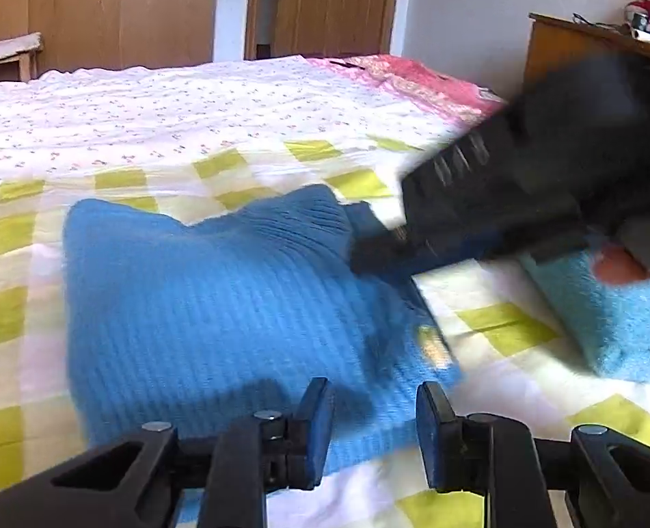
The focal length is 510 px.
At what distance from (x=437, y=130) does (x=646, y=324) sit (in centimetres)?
55.1

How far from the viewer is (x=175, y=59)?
2117 mm

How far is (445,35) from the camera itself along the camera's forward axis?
2.63 m

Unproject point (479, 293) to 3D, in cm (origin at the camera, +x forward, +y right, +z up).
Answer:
(36.8, 11.5, -2.2)

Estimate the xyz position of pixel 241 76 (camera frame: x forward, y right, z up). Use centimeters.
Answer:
(98.2, -17.5, 38.0)

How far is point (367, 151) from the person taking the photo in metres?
0.58

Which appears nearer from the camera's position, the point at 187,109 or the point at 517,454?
the point at 517,454

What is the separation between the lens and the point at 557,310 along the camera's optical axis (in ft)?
1.07

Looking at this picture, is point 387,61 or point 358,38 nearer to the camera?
point 387,61

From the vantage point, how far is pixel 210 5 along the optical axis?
2062mm

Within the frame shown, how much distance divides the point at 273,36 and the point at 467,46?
104.9 centimetres

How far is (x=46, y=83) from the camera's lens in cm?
96.6

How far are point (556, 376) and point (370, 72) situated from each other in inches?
41.56

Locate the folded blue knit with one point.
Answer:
(236, 305)

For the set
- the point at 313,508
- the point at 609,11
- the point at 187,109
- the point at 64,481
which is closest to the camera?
the point at 64,481

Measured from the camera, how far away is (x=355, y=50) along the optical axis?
2927 mm

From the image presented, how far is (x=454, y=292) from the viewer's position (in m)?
0.37

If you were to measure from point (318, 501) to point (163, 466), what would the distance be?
0.14 m
